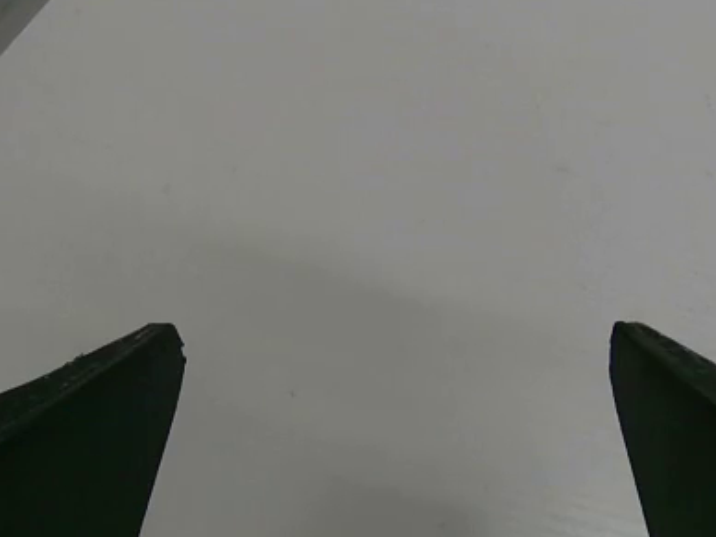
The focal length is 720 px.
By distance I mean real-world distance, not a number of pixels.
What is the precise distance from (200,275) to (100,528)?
14.2 centimetres

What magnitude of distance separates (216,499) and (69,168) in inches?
5.64

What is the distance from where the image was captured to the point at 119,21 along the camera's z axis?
32.9 cm

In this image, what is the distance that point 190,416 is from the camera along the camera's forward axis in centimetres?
22.8

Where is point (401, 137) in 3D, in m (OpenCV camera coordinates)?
(0.018, -0.052, 0.286)

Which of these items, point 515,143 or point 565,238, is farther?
point 515,143

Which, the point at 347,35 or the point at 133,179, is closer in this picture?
the point at 133,179

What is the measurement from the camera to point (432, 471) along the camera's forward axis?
0.22 m

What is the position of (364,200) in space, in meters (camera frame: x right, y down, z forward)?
(0.003, -0.025, 0.270)

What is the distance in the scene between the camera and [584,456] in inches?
8.49

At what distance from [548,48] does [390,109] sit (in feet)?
0.26

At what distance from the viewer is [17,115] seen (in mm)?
300

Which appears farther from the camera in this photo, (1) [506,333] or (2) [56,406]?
(1) [506,333]

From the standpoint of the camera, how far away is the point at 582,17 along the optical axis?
0.32 metres

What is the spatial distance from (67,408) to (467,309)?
0.16m

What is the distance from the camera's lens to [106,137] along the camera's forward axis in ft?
0.96

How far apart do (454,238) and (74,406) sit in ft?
0.56

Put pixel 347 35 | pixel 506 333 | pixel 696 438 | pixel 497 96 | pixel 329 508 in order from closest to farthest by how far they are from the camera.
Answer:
pixel 696 438, pixel 329 508, pixel 506 333, pixel 497 96, pixel 347 35

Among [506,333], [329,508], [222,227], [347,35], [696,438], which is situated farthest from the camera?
[347,35]

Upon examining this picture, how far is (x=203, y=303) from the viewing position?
25.0cm

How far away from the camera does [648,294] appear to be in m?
0.24

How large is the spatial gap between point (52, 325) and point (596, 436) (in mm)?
180

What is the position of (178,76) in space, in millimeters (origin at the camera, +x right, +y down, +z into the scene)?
(-75, -81, 309)
